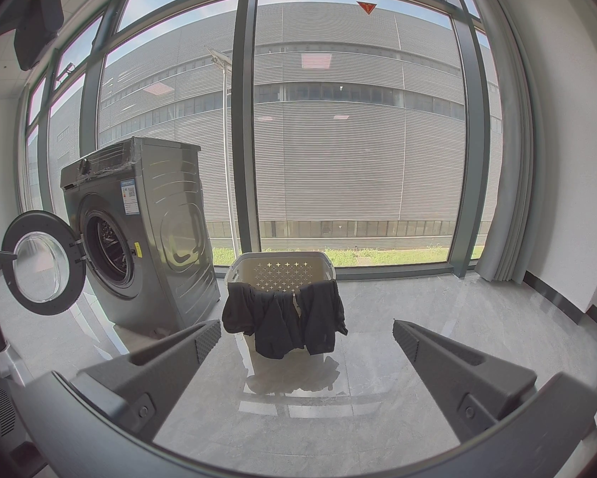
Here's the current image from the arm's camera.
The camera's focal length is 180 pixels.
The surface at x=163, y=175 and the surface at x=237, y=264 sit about 428 millimetres from each other.
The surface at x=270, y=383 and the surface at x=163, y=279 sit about 519 millimetres from each other.
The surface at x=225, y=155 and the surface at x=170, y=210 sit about 517 millimetres from each other.
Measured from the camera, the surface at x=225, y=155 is 945 millimetres away.
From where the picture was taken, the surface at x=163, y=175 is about 532 millimetres away.
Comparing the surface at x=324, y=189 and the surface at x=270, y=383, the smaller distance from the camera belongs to the surface at x=270, y=383.
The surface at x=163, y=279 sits 553 millimetres from the camera.
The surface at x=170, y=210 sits 588 millimetres from the camera.
